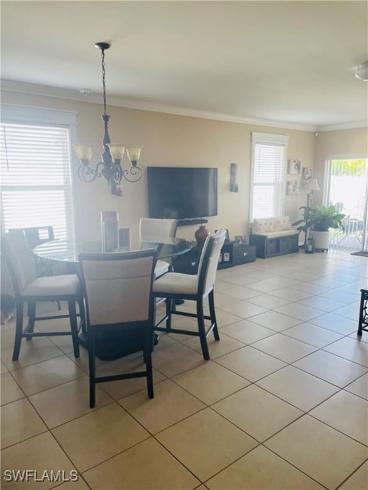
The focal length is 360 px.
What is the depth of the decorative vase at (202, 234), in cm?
531.6
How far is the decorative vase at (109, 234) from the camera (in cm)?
317.6
